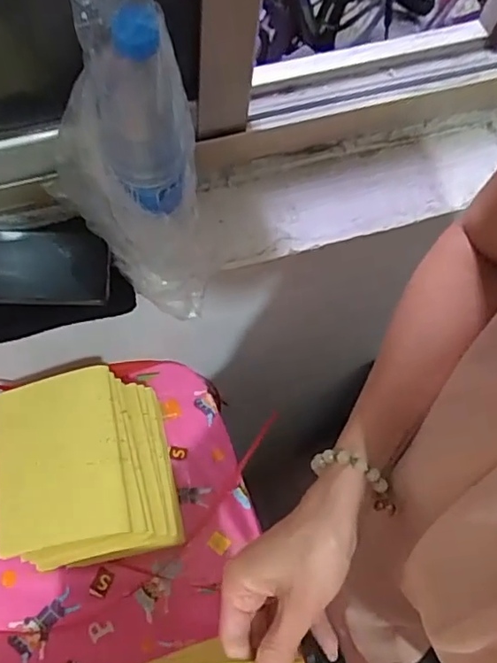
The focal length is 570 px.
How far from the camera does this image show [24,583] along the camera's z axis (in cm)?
52.9

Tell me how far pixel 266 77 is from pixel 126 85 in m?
0.35

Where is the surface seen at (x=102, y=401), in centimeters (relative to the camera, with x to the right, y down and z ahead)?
(-13.3, 6.4, 50.2)

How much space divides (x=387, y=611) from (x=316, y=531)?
0.11 meters

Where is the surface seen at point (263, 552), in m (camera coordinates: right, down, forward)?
(0.009, 0.139, 0.346)

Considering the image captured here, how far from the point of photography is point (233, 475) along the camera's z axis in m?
0.62

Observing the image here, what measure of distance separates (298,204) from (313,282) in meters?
0.09

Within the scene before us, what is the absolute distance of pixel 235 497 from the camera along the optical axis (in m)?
0.60

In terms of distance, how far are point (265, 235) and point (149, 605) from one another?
0.39 metres

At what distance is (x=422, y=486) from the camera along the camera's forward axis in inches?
12.60

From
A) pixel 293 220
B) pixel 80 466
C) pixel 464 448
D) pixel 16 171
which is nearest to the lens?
pixel 464 448

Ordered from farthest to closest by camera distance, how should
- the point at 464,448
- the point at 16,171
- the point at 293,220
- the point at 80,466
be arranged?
1. the point at 293,220
2. the point at 16,171
3. the point at 80,466
4. the point at 464,448

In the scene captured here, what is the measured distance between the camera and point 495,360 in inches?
10.67

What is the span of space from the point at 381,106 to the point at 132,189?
10.88 inches

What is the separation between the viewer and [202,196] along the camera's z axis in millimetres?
614

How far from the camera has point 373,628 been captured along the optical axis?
41.0 cm

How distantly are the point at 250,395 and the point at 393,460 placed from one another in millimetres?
480

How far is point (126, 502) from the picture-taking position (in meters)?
0.47

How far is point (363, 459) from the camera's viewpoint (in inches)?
14.09

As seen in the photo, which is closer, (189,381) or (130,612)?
(130,612)

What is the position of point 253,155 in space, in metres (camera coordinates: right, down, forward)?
(0.001, -0.172, 0.607)

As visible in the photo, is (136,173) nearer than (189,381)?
Yes

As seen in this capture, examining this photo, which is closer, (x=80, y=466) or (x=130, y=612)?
(x=80, y=466)
